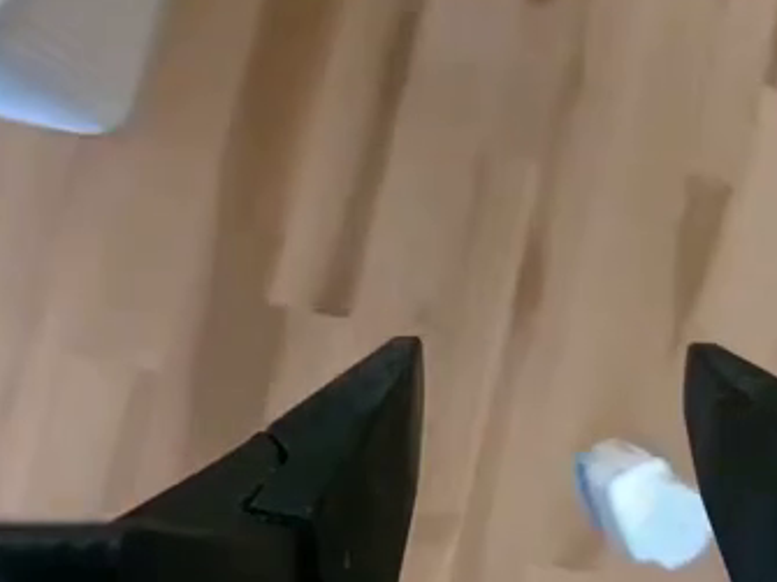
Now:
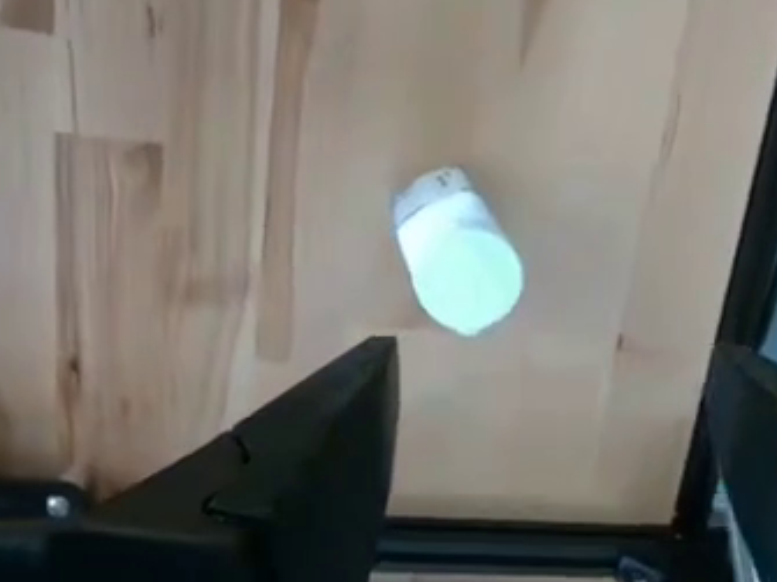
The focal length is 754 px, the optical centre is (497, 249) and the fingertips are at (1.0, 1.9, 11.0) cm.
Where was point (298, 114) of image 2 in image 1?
[513, 389]
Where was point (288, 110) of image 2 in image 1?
[506, 386]
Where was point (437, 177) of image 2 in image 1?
[613, 443]
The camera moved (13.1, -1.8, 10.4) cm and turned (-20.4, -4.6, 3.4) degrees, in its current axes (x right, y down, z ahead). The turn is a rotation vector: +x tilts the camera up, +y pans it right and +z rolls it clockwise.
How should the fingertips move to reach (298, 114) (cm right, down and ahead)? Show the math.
Same point in image 1: (513, 389)
Lens distortion: small
Corrected for the turn = (513, 389) rotated by (20.4, 4.6, -3.4) degrees = (575, 115)
Disparity in x = 575 - 298 = 277 px
Pixels from centre = 575 - 497 = 78 px
Depth = (focal length * move right - pixels from centre * move ahead) / disparity = (754 * 13.1 - 78 * 10.4) / 277 = (9877.4 - 811.2) / 277 = 9066.2 / 277 = 32.7 cm
Right of the camera = (x - centre x) * depth / focal length = (298 - 497) * 32.7 / 754 = -8.6 cm
Down from the camera = (y - centre y) * depth / focal length = (114 - 249) * 32.7 / 754 = -5.9 cm
Offset = (right, down, depth) - fingertips = (-8.6, -5.9, 32.7) - (1.0, 1.9, 11.0) = (-9.6, -7.8, 21.7) cm
Between the fingers? no
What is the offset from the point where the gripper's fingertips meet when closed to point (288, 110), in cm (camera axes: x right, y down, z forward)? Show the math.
Same point in image 1: (506, 386)
Lens distortion: small
Corrected for the turn = (506, 386) rotated by (20.4, 4.6, -3.4) degrees = (567, 112)
Disparity in x = 567 - 288 = 279 px
Pixels from centre = 567 - 497 = 70 px
Depth = (focal length * move right - pixels from centre * move ahead) / disparity = (754 * 13.1 - 70 * 10.4) / 279 = (9877.4 - 728) / 279 = 9149.4 / 279 = 32.8 cm
Right of the camera = (x - centre x) * depth / focal length = (288 - 497) * 32.8 / 754 = -9.1 cm
Down from the camera = (y - centre y) * depth / focal length = (110 - 249) * 32.8 / 754 = -6.0 cm
Offset = (right, down, depth) - fingertips = (-9.1, -6.0, 32.8) - (1.0, 1.9, 11.0) = (-10.1, -7.9, 21.8) cm
Between the fingers? no
